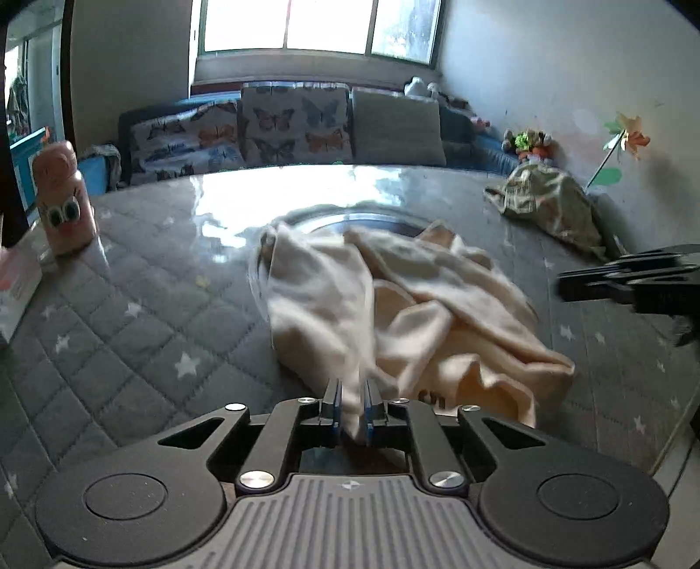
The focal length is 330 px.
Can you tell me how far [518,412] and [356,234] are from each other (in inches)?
9.20

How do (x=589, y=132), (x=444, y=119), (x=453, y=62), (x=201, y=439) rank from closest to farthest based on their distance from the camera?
1. (x=201, y=439)
2. (x=589, y=132)
3. (x=444, y=119)
4. (x=453, y=62)

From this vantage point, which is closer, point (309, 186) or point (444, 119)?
point (309, 186)

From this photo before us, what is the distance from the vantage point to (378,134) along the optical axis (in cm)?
174.0

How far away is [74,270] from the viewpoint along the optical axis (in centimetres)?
29.2

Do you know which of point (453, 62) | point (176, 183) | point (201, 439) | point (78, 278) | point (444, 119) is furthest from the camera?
point (453, 62)

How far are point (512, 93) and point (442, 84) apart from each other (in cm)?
90.7

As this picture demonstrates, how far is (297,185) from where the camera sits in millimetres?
516

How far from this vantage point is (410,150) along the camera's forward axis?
5.930 feet

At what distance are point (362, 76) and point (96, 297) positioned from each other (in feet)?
9.01

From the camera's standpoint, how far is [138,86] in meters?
1.22

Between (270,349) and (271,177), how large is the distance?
1.294 feet

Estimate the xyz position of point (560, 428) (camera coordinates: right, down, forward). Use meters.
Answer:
(0.174, 0.101, 0.220)

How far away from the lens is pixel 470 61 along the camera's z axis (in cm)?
200.5

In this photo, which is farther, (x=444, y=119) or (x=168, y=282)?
(x=444, y=119)

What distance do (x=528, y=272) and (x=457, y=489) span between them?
41.7cm

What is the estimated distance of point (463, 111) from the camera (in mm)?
2127

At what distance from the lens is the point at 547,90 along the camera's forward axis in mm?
1469

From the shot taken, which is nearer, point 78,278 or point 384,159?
point 78,278

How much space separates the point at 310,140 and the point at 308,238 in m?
1.54

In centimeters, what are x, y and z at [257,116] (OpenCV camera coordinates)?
(-51.1, -102.6, 147.3)

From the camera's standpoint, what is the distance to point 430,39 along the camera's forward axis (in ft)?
7.26

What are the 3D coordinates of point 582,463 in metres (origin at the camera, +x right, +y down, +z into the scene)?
(0.054, 0.036, 0.056)
